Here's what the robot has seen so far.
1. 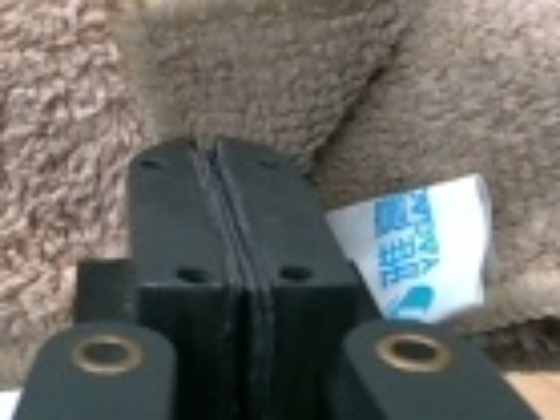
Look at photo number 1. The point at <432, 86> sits 6 inches from the camera.
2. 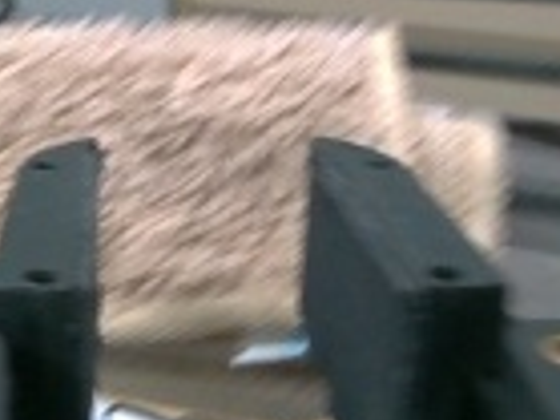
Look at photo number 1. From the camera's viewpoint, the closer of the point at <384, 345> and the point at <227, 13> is the point at <384, 345>.
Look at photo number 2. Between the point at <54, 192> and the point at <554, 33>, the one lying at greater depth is the point at <554, 33>.
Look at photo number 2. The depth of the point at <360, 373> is 3 inches.
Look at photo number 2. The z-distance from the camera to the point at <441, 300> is 3 inches.
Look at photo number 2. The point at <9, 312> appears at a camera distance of 3 inches.
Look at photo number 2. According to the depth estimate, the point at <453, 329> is 3 inches from the camera.
